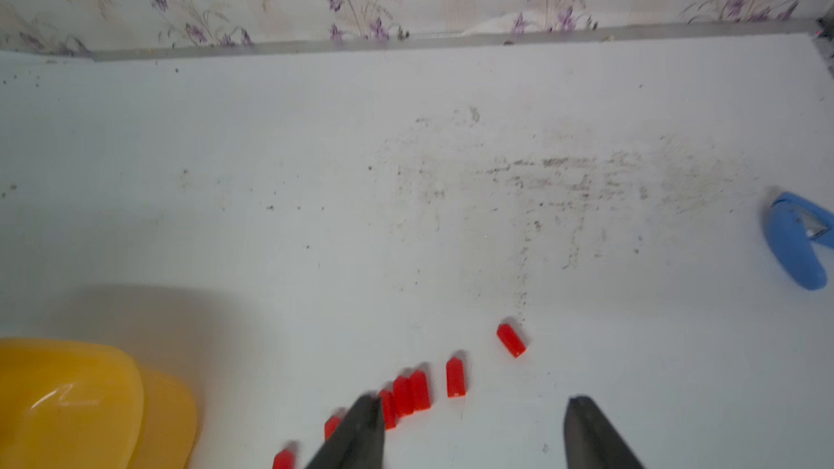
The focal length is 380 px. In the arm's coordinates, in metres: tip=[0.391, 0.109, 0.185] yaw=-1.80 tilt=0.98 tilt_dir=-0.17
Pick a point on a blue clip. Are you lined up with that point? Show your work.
Blue clip: at (802, 224)
Where the gripper would land if lowered straight down: (489, 426)
Offset right in the picture ~ 0.237 m
Offset up in the picture ~ 0.126 m
Picture right, in the arm's axes = (cos(yaw), sin(yaw)) = (cos(-1.80), sin(-1.80)) = (-0.227, -0.974)
Picture up, in the arm's axes = (-sin(yaw), cos(yaw)) = (0.974, -0.227)
Move = offset right * picture right + offset up * picture up = 0.237 * (-0.227, -0.974) + 0.126 * (0.974, -0.227) = (0.069, -0.259) m
Goal = tip + move = (0.391, 0.109) + (0.069, -0.259) = (0.460, -0.150) m
Length of the move = sqrt(0.069**2 + (-0.259)**2) = 0.268 m
Lined up (within 0.02 m)? 0.268 >= 0.02, so no
